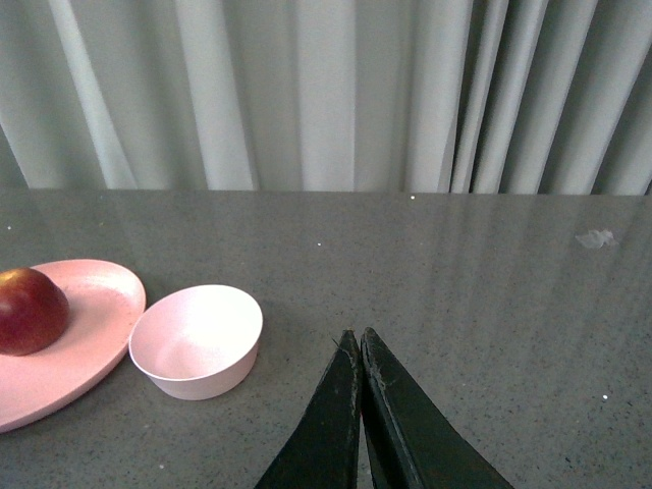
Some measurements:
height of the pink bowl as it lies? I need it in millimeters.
41
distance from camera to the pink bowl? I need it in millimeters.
409
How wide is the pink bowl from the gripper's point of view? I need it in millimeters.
118
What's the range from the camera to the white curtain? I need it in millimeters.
595
